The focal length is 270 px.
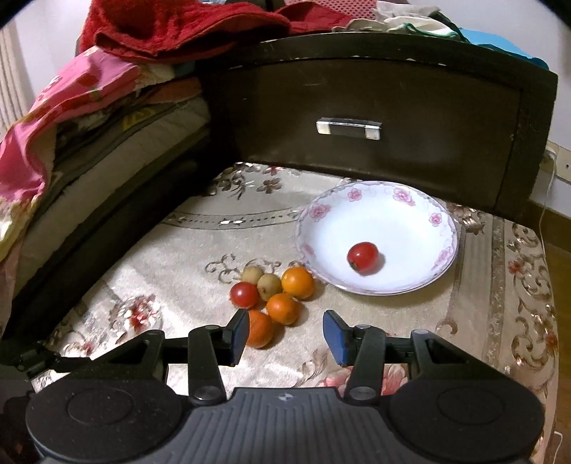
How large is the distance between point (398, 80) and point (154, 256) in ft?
1.342

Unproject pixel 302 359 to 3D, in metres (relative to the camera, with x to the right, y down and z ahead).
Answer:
(0.014, 0.097, 0.224)

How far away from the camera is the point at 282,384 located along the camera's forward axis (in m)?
0.209

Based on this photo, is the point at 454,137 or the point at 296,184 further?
the point at 296,184

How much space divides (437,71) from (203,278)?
1.247 feet

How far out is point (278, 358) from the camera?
0.749 feet

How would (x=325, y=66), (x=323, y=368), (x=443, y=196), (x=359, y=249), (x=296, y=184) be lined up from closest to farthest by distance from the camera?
(x=323, y=368), (x=359, y=249), (x=325, y=66), (x=443, y=196), (x=296, y=184)

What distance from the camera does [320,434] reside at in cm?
4.3

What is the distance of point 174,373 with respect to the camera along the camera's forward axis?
0.740 ft

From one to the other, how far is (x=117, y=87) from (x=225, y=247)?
310 millimetres

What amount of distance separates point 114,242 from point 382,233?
394 mm

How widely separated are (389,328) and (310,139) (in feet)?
0.991

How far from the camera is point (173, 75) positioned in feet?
1.142

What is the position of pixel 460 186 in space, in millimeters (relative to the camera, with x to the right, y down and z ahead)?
(239, -89, 302)

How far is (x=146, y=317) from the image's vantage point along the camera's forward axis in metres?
0.280

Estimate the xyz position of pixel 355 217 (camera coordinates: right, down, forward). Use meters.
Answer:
(0.087, -0.043, 0.331)

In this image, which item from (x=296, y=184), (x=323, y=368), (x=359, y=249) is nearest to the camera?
(x=323, y=368)

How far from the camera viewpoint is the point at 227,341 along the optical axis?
3.77 inches

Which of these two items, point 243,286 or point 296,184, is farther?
point 296,184

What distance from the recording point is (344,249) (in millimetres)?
299

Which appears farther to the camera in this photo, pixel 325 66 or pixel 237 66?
pixel 237 66

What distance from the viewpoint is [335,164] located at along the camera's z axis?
0.400 meters

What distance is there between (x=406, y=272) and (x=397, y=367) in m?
0.104
